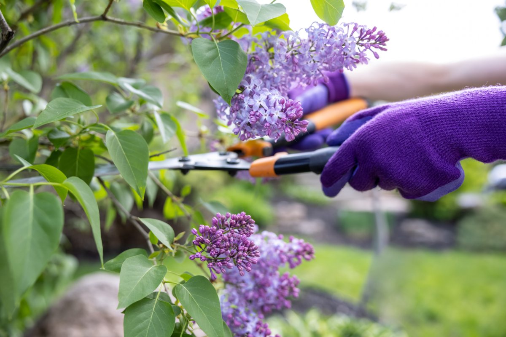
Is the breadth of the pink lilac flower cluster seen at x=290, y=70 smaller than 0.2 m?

yes

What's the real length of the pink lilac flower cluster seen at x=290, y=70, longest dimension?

Judging from the image, the pink lilac flower cluster seen at x=290, y=70 is about 0.206 m long.

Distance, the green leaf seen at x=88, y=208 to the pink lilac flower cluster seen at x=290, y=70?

Straight-line distance, the green leaf seen at x=88, y=208 to the pink lilac flower cluster seen at x=290, y=70: 0.293 m.

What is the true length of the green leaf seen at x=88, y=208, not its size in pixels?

The actual length of the green leaf seen at x=88, y=208 is close to 0.091 m.

